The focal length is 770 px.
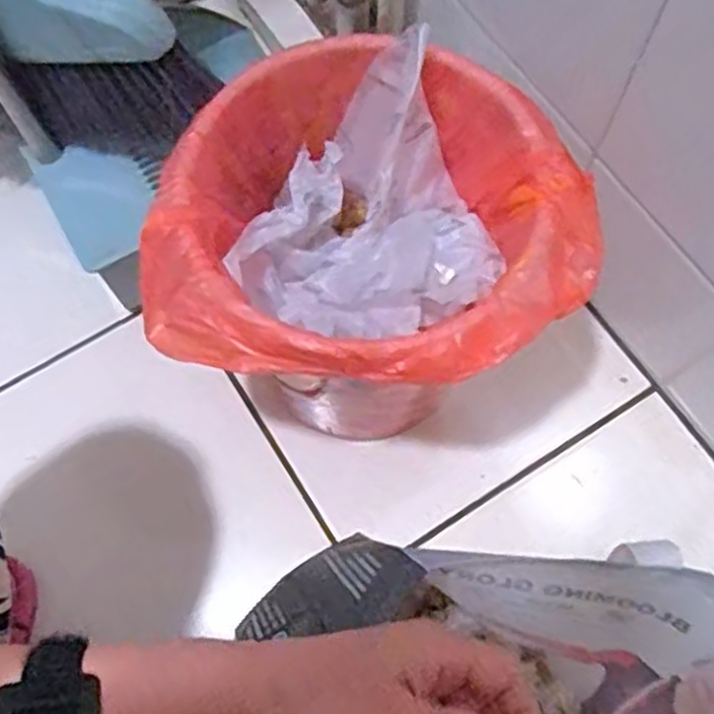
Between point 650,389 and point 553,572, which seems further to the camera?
point 650,389

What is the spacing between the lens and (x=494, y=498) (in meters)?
0.629

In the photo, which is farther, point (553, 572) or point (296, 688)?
point (553, 572)

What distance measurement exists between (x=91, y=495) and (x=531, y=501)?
355mm

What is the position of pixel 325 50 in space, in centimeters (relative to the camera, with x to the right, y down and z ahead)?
(-2.0, -19.1, 48.3)

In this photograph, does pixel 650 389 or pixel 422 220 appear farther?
pixel 650 389

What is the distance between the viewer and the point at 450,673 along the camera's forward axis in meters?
0.301

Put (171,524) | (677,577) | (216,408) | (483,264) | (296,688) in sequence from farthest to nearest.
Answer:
(216,408)
(171,524)
(483,264)
(677,577)
(296,688)

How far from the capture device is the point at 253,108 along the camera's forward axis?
19.14 inches

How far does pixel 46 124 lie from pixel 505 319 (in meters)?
0.408

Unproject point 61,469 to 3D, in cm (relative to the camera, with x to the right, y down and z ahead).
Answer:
(-23.5, 8.9, 61.2)

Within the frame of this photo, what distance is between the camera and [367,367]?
1.364ft

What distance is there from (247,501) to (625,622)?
1.303 ft

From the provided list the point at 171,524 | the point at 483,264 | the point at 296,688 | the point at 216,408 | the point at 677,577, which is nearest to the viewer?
the point at 296,688

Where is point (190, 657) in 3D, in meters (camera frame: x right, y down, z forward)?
(-0.062, 0.112, 0.285)

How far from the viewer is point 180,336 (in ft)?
1.472

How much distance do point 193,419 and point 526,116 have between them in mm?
430

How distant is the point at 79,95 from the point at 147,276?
0.695 feet

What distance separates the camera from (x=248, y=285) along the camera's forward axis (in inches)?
21.15

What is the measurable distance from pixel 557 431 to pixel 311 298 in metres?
0.273

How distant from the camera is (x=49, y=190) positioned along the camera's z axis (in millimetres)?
639

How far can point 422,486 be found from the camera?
628mm

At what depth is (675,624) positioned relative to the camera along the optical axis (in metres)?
0.451
